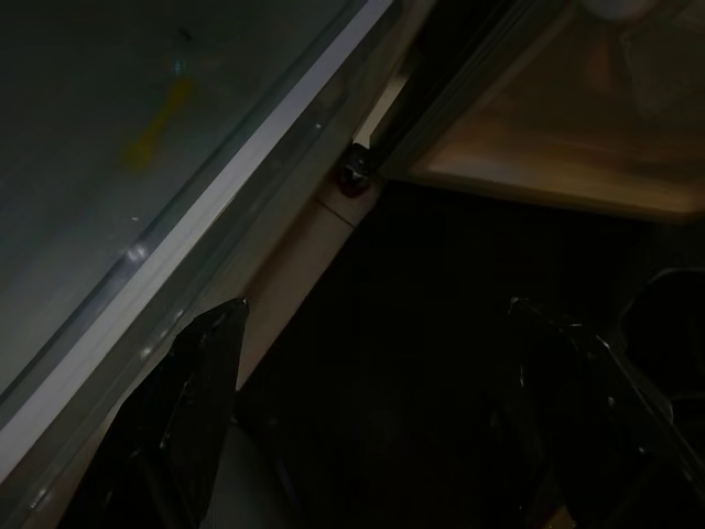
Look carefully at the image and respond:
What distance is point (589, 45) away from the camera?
1.083 ft

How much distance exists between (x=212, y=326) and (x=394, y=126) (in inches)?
16.00

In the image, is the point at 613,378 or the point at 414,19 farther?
the point at 414,19

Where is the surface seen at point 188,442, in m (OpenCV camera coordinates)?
(-0.028, 0.030, 0.075)

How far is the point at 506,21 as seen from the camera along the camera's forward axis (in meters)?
0.318

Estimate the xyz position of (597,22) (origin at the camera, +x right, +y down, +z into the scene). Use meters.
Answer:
(0.162, -0.163, 0.303)

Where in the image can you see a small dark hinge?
(356,174)

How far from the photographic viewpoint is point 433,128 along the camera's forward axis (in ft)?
1.439

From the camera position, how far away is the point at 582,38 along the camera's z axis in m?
0.322

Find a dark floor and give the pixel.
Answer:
(441, 331)

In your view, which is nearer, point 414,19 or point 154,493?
point 154,493

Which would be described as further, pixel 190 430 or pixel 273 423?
pixel 273 423

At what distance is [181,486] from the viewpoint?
72 millimetres

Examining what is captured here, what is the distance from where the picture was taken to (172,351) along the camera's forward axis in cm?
8.5

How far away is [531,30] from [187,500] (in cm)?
35.4

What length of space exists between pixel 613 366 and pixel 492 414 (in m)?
0.487

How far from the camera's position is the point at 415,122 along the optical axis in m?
0.434

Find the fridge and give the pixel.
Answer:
(220, 244)

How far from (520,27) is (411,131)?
0.146 meters

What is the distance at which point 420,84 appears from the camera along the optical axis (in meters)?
0.410
